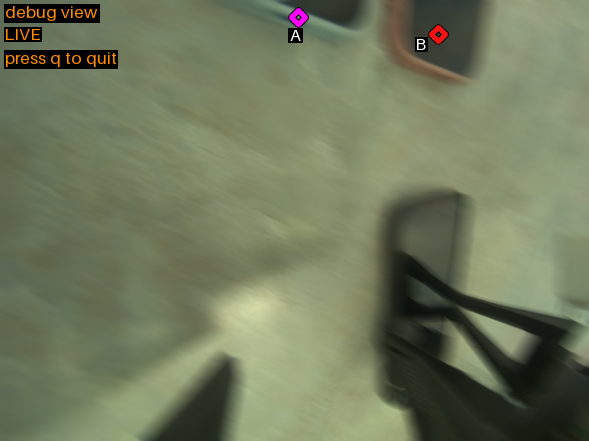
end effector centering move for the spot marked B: Right by 3 inches / up by 5 inches
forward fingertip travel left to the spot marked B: 4 inches
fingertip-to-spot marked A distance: 5 inches
